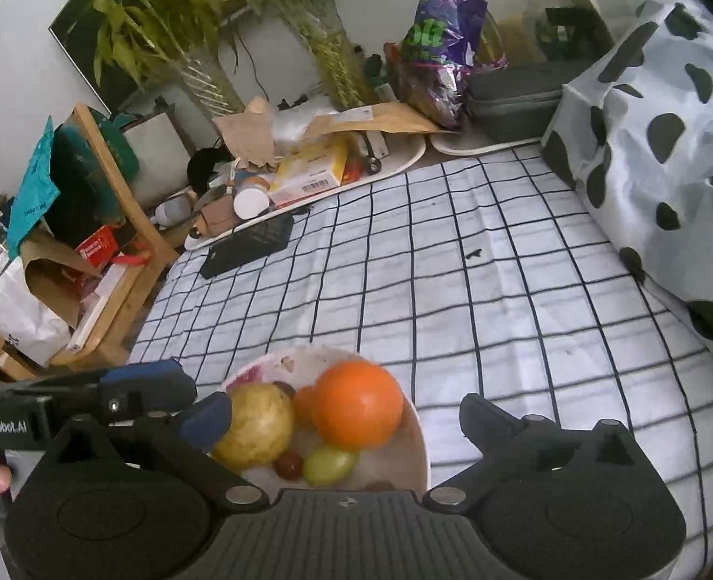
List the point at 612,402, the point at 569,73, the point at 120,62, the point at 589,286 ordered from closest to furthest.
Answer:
the point at 612,402
the point at 589,286
the point at 569,73
the point at 120,62

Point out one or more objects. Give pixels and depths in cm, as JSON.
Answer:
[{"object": "wooden shelf", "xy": [125, 191], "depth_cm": 78.0}, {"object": "plate", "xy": [419, 441], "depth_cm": 17.3}]

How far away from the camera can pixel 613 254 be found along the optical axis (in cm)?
22.6

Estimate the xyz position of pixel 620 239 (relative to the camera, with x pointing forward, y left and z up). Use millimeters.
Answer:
(218, -211, 44)

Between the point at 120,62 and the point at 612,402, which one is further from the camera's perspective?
the point at 120,62

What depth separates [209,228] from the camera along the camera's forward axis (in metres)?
0.49

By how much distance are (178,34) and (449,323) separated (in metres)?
0.65

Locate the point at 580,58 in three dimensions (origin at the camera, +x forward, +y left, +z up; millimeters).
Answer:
(355, -337, 354)

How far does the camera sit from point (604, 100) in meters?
0.22

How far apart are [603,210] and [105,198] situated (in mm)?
1088

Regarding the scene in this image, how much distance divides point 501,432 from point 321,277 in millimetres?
280

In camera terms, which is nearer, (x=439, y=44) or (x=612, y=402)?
(x=612, y=402)

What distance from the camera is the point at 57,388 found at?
0.10m

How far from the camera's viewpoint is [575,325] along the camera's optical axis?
0.21 meters

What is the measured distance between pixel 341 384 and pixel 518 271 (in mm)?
168

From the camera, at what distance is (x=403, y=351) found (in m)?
0.26

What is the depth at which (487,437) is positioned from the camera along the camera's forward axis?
0.330ft

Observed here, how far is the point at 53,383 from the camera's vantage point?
0.325ft
